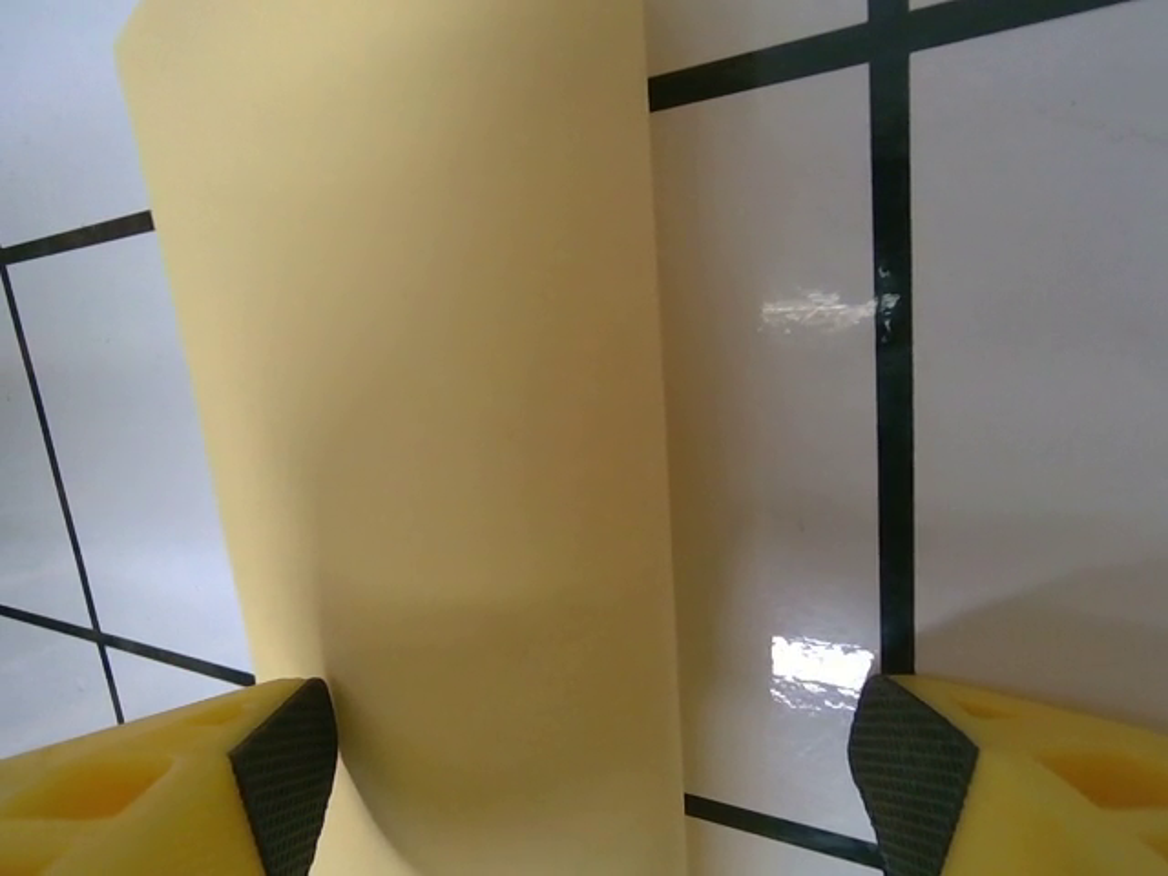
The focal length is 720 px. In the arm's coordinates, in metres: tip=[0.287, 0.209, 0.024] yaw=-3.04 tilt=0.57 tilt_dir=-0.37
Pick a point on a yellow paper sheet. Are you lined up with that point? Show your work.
Yellow paper sheet: at (398, 187)
Spot straight below the gripper: (610, 700)
Offset right in the picture ≈ -0.021 m
Offset up in the picture ≈ 0.066 m
Picture right, in the arm's axes = (cos(yaw), sin(yaw)) = (cos(-3.04), sin(-3.04)) = (-0.995, -0.101)
Picture up, in the arm's axes = (-sin(yaw), cos(yaw)) = (0.101, -0.995)
Move = offset right * picture right + offset up * picture up = -0.021 * (-0.995, -0.101) + 0.066 * (0.101, -0.995) = (0.028, -0.064) m
Goal = tip + move = (0.287, 0.209) + (0.028, -0.064) = (0.315, 0.145) m
Distance to move = sqrt(0.028^2 + (-0.064)^2) = 0.070 m
Lined up (within 0.02 m)? 0.070 >= 0.02, so no
